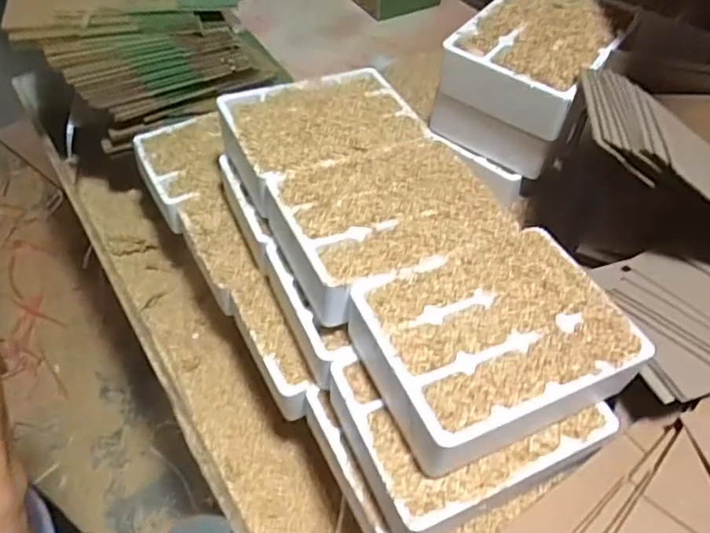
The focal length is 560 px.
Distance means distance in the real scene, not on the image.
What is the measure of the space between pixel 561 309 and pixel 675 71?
0.355 meters

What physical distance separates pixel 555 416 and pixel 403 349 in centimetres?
16.9

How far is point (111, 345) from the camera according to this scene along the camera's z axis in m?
1.573

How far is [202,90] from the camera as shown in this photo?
3.204ft

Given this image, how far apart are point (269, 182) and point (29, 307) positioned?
1310 millimetres

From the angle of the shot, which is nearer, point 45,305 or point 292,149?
point 292,149

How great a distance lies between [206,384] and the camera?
85.4 cm

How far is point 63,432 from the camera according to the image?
141.8cm

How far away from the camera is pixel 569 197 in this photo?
2.793 ft

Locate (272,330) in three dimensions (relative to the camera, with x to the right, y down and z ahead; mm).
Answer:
(-101, 79, 689)

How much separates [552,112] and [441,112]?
178mm

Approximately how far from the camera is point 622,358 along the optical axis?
0.518m

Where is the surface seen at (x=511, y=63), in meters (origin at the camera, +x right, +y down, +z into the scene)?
(0.196, -0.253, 0.698)

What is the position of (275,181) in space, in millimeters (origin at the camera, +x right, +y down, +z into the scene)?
(-92, -98, 645)

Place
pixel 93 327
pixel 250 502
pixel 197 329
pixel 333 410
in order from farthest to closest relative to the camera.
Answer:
pixel 93 327 > pixel 197 329 > pixel 250 502 > pixel 333 410

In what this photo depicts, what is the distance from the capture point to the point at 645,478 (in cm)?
53.3

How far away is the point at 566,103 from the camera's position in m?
0.666

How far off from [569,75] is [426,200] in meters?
0.249

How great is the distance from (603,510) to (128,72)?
2.834ft

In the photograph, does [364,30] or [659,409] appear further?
[364,30]

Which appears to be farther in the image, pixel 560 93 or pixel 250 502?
pixel 250 502

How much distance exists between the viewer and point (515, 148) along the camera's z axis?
77.6 cm

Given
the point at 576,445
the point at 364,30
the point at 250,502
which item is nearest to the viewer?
the point at 576,445
